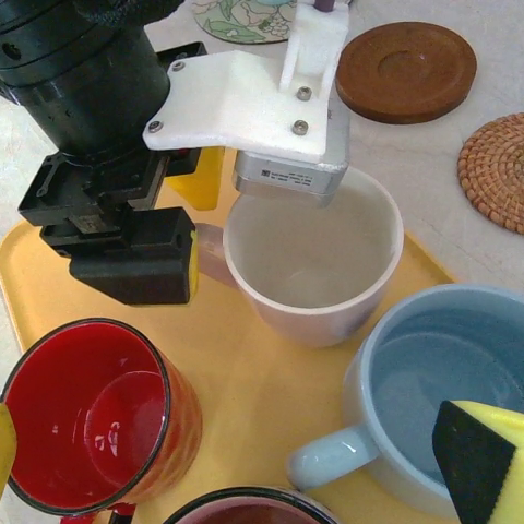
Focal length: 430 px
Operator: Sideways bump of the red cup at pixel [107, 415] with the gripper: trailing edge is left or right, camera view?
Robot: right
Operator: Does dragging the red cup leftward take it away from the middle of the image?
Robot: yes
